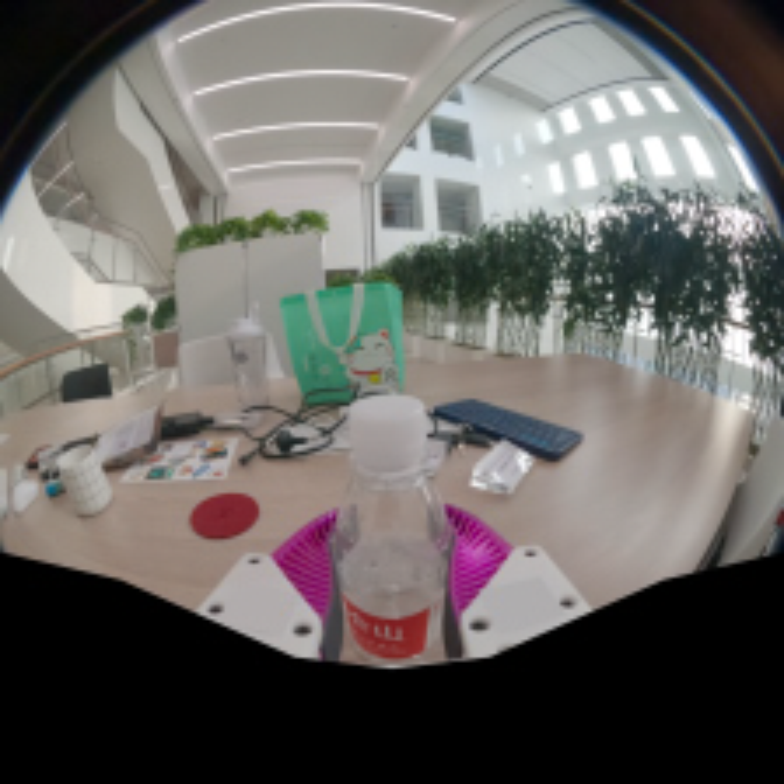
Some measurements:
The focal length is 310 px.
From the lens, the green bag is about 61.9 centimetres away.
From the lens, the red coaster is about 28.4 centimetres away.
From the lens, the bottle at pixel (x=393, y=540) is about 9.6 centimetres away.
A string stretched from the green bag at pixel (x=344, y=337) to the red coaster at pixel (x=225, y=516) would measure 42.7 centimetres.
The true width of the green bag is 24.0 centimetres.
